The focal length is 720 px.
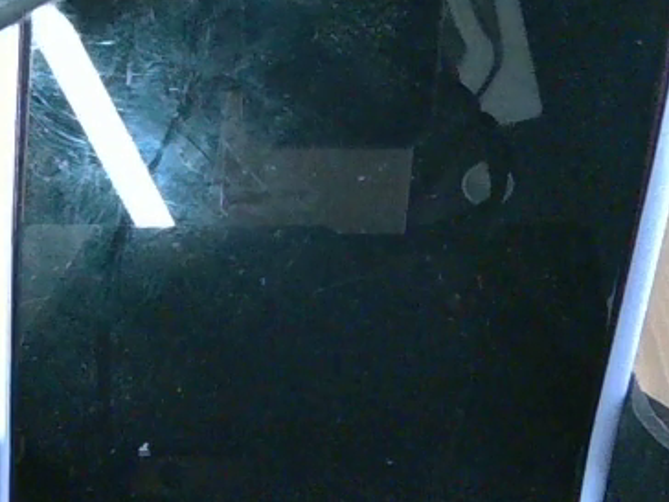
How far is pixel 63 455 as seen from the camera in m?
0.086

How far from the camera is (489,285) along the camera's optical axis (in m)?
0.084

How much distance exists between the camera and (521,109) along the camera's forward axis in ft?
0.261

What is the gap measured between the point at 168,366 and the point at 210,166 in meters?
0.024

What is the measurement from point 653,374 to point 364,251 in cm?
24.0

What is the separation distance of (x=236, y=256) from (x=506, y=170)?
3.2cm

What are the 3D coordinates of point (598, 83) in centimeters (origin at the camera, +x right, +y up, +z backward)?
(2.9, 1.8, -7.9)

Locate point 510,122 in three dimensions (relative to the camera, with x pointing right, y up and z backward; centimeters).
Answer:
(1.9, 1.4, -8.0)

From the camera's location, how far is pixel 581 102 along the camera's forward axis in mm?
79

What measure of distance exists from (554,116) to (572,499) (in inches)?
1.79

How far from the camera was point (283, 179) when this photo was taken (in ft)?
0.264

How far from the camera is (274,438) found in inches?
3.47

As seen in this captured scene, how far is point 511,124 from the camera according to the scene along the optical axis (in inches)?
3.15

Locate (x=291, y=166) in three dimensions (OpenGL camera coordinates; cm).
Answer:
(-0.5, 1.0, -8.0)

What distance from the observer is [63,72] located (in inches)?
2.96

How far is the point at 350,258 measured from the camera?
0.083 m
